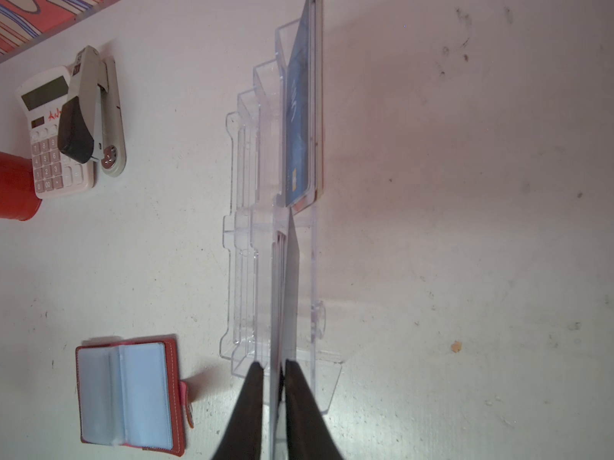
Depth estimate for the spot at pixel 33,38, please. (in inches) Roughly 15.8 inches.
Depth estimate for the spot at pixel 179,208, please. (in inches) Roughly 10.7 inches.
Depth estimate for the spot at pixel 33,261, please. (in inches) Roughly 13.1 inches.
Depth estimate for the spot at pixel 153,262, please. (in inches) Roughly 10.8 inches.
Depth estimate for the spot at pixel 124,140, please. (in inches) Roughly 11.9 inches.
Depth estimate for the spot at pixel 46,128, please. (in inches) Roughly 12.2 inches.
